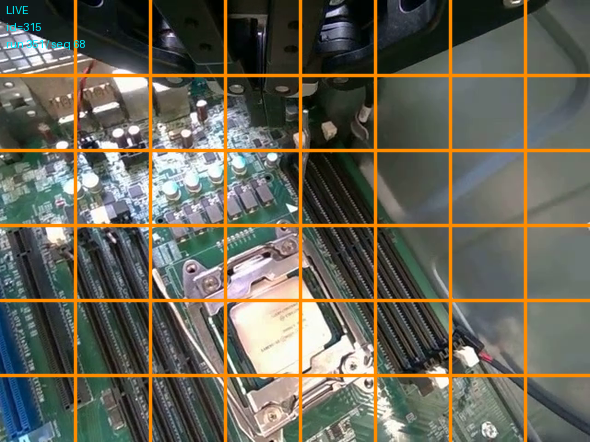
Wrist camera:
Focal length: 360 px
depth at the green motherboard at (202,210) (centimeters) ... 21
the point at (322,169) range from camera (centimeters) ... 23
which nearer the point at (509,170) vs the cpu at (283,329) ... point at (509,170)
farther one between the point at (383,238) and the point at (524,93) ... point at (383,238)
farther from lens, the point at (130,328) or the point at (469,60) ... point at (130,328)
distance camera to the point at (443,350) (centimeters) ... 19
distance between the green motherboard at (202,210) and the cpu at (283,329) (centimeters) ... 8
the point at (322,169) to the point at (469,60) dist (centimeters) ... 11
